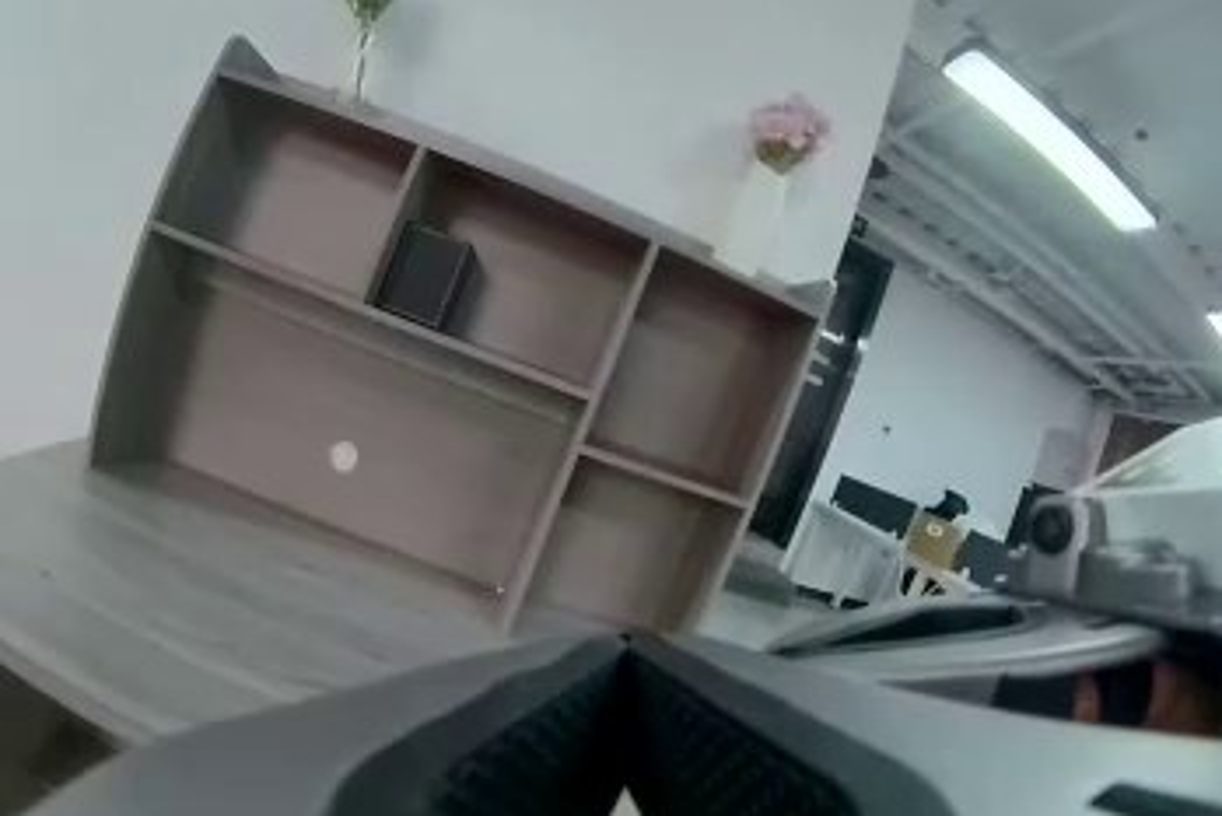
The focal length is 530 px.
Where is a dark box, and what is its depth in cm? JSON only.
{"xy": [421, 278], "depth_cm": 44.6}
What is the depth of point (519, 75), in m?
0.519
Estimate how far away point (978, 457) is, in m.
3.046
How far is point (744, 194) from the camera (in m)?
0.516
